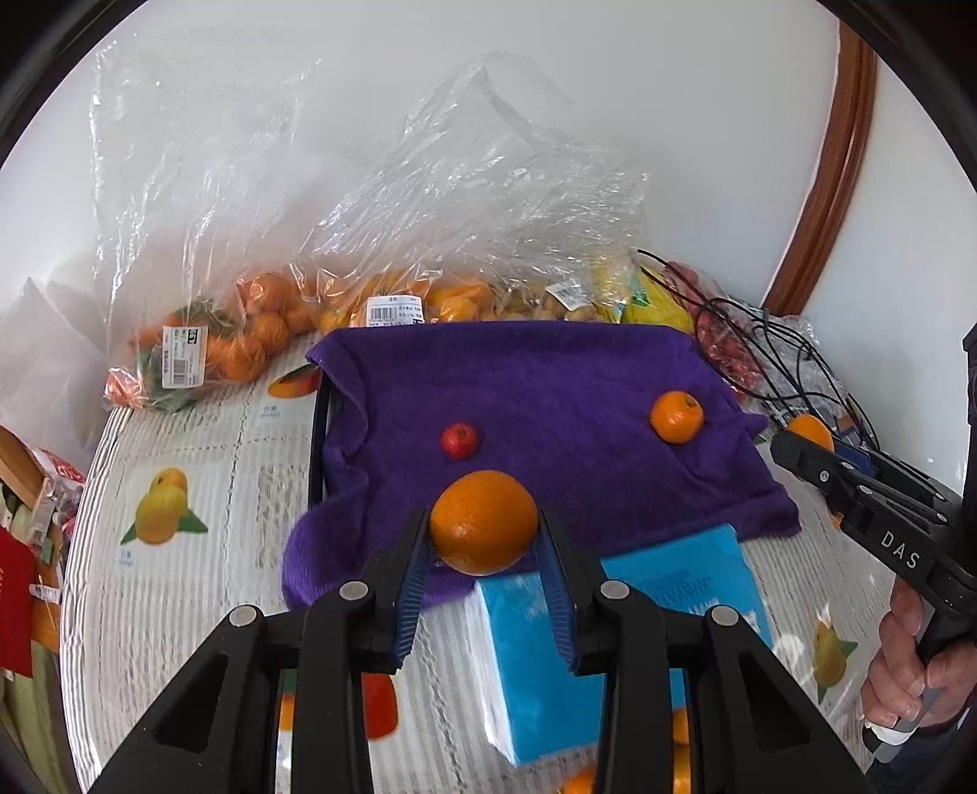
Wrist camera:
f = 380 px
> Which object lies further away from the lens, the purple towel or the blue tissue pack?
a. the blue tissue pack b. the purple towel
b. the purple towel
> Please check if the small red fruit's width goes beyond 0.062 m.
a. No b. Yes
a. No
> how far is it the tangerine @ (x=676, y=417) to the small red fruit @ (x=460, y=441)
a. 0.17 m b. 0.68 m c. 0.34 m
a. 0.17 m
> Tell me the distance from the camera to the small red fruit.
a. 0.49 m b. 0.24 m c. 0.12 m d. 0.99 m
b. 0.24 m
